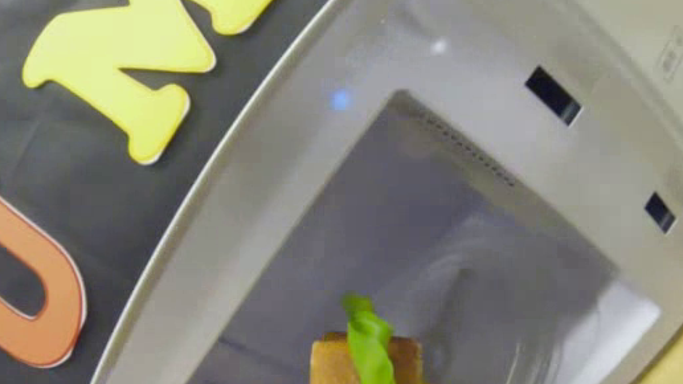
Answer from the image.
Q1. Please determine whether point [315, 70] is closer to the camera than point [105, 106]. Answer yes or no.
A1. Yes.

Q2. Work out which of point [166, 106] and point [458, 13] is closer to the camera.
A2. point [458, 13]

Q3. Point [438, 106]: less than 24 cm from camera? Answer yes or no.
A3. Yes.

